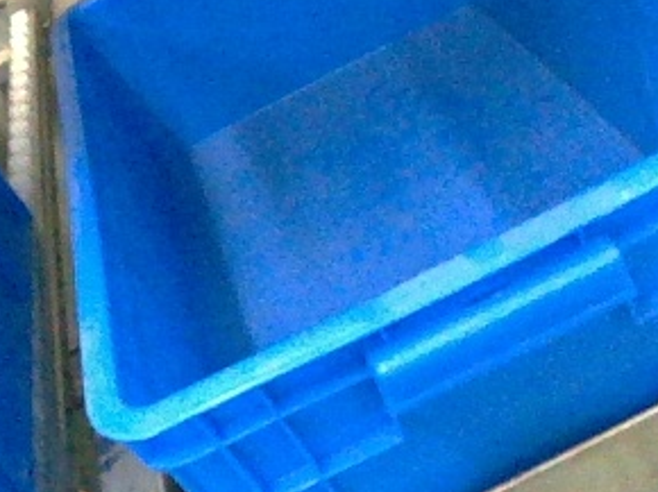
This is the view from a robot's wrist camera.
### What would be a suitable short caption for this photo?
An empty blue plastic bin

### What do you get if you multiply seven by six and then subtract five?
Seven times six is 42, and subtracting five leaves 37.

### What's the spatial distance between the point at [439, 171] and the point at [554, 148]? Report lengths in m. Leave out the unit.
0.08

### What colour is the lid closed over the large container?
There's no lid; it's open

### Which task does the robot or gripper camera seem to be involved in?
Unclear, perhaps bin picking or placing

